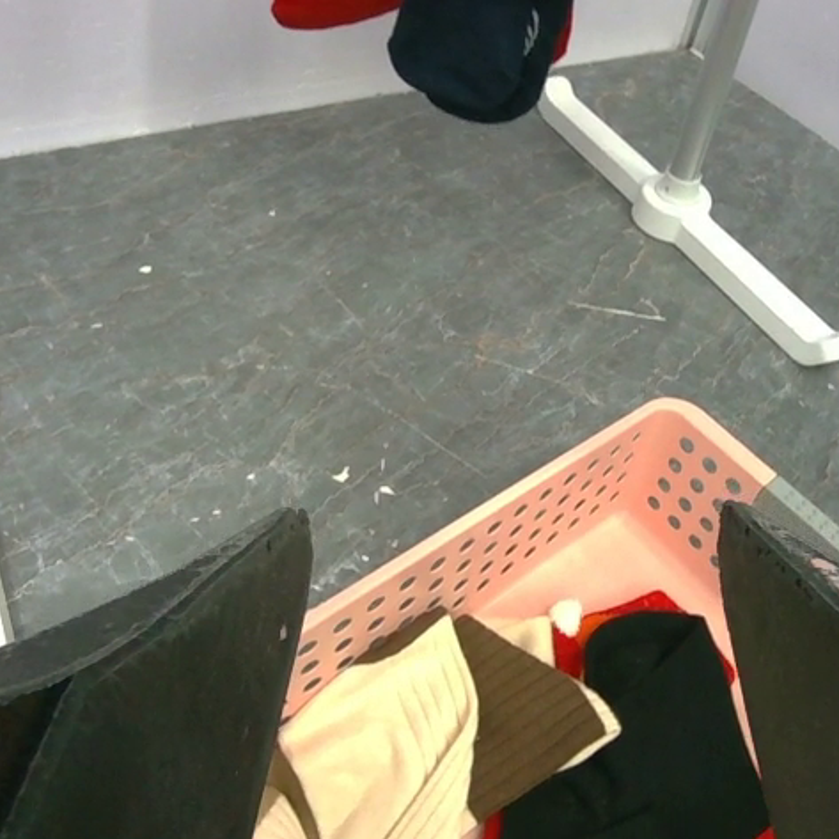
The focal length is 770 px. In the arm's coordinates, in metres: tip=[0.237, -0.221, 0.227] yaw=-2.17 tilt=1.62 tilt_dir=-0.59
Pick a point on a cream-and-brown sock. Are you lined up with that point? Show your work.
Cream-and-brown sock: pixel (442, 728)
Spot straight below the gripper: (436, 819)
Error right in the picture ≈ -0.001 m
Error up in the picture ≈ 0.032 m
Picture right, in the arm's axes = (cos(yaw), sin(yaw)) = (cos(-2.17), sin(-2.17)) = (-0.564, -0.826)
Picture up, in the arm's axes = (-sin(yaw), cos(yaw)) = (0.826, -0.564)
Move = error right · picture right + error up · picture up = -0.001 · (-0.564, -0.826) + 0.032 · (0.826, -0.564) = (0.027, -0.017) m
New position = tip + move = (0.237, -0.221) + (0.027, -0.017) = (0.264, -0.238) m
Length of the move = √(0.027² + (-0.017)²) = 0.032 m
Lined up (within 0.02 m)? 0.032 ≥ 0.02, so no
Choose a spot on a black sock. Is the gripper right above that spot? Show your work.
Black sock: pixel (664, 728)
Spot straight below the gripper: (436, 819)
Error right in the picture ≈ 0.093 m
Error up in the picture ≈ 0.037 m
Picture right, in the arm's axes = (cos(yaw), sin(yaw)) = (cos(-2.17), sin(-2.17)) = (-0.564, -0.826)
Picture up, in the arm's axes = (-sin(yaw), cos(yaw)) = (0.826, -0.564)
Move = error right · picture right + error up · picture up = 0.093 · (-0.564, -0.826) + 0.037 · (0.826, -0.564) = (-0.022, -0.098) m
New position = tip + move = (0.237, -0.221) + (-0.022, -0.098) = (0.215, -0.319) m
Length of the move = √((-0.022)² + (-0.098)²) = 0.100 m
Lined up (within 0.02 m)? 0.100 ≥ 0.02, so no
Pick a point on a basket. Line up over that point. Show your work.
Basket: pixel (611, 506)
Spot straight below the gripper: (436, 819)
Error right in the picture ≈ 0.081 m
Error up in the picture ≈ 0.156 m
Picture right, in the arm's axes = (cos(yaw), sin(yaw)) = (cos(-2.17), sin(-2.17)) = (-0.564, -0.826)
Picture up, in the arm's axes = (-sin(yaw), cos(yaw)) = (0.826, -0.564)
Move = error right · picture right + error up · picture up = 0.081 · (-0.564, -0.826) + 0.156 · (0.826, -0.564) = (0.083, -0.155) m
New position = tip + move = (0.237, -0.221) + (0.083, -0.155) = (0.320, -0.376) m
Length of the move = √(0.083² + (-0.155)²) = 0.176 m
Lined up before moving (within 0.02 m)? 0.176 ≥ 0.02, so no
